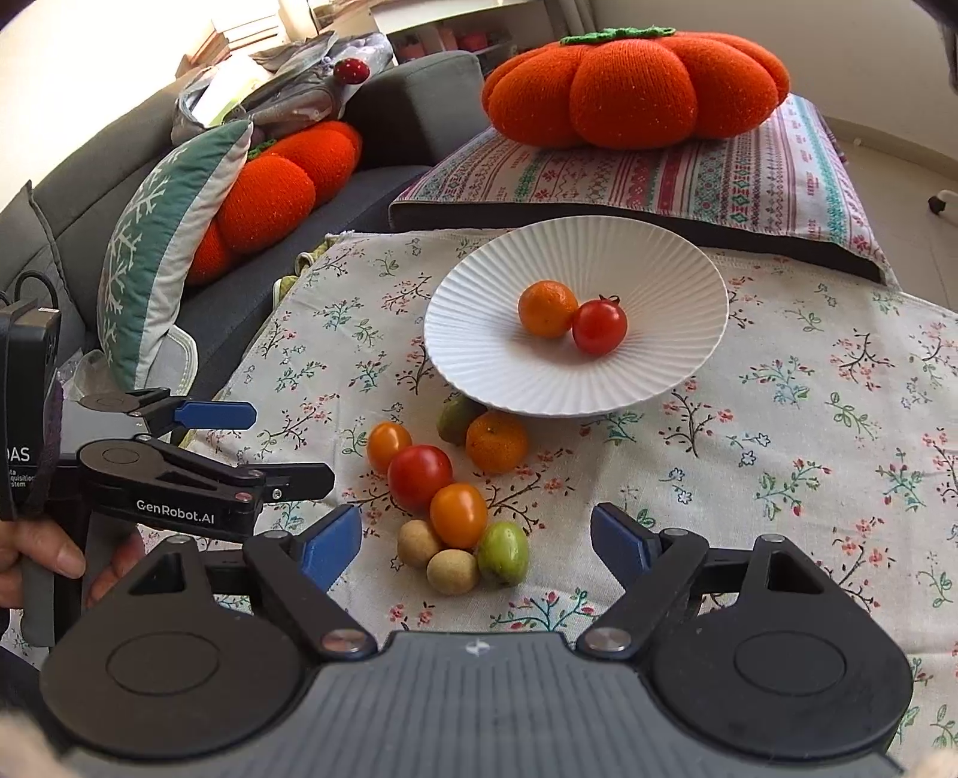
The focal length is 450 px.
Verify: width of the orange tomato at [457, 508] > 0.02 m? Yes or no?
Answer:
yes
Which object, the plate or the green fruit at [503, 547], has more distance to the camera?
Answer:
the plate
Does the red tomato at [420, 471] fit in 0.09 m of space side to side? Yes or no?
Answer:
yes
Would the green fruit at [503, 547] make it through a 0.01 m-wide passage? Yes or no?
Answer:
no
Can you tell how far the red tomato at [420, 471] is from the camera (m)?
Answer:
0.258 m
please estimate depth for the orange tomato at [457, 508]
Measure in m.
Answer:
0.238 m
